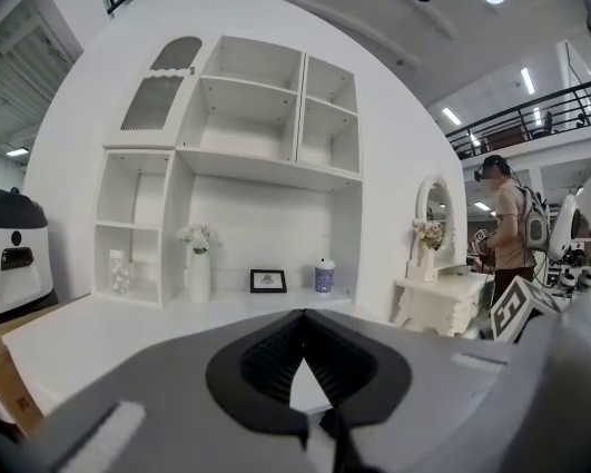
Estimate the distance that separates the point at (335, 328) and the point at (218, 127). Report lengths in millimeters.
913 millimeters
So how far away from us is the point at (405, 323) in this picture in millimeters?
950 millimeters
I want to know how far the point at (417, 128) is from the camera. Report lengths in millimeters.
1143 millimeters
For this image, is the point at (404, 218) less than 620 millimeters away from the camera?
no
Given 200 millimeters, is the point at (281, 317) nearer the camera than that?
yes
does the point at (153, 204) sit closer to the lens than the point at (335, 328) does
no
